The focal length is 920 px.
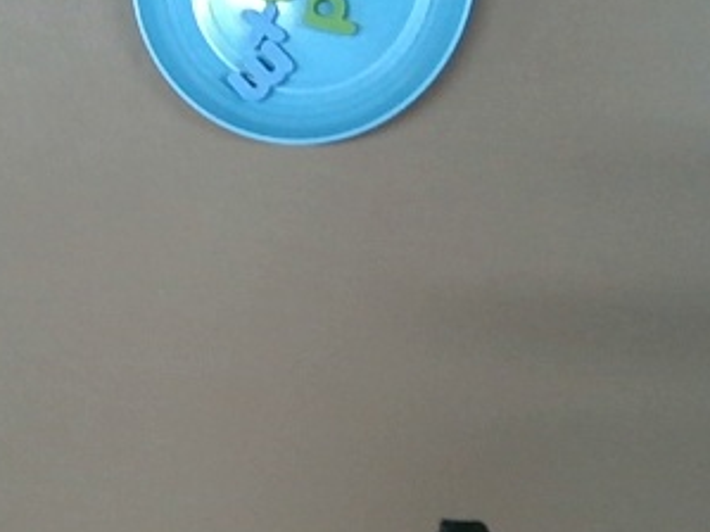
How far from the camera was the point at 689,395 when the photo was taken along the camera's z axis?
595mm

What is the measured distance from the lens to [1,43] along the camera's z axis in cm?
55.9

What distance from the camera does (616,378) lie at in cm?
59.4

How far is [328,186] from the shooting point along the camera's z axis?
574 mm

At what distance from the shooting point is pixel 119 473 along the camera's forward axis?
61.6 centimetres

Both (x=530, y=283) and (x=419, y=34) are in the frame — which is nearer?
(x=419, y=34)

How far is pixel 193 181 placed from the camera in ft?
1.885

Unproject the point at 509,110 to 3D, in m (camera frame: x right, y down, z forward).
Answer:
(0.090, -0.093, 0.562)

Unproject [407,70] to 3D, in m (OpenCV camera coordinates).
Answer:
(0.029, -0.115, 0.542)

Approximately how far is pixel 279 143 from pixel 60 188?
0.151 metres

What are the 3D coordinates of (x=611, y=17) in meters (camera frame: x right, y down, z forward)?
(0.146, -0.144, 0.550)

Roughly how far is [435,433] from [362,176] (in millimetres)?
170

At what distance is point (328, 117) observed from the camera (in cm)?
54.9

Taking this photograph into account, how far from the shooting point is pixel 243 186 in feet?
1.884

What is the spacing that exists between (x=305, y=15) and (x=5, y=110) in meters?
0.203

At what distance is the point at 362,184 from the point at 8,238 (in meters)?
0.235

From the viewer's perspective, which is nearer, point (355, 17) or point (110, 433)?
point (355, 17)

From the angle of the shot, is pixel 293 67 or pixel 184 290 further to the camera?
pixel 184 290

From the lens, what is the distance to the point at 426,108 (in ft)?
1.846

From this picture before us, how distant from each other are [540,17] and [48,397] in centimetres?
39.6

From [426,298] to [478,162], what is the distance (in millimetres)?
89
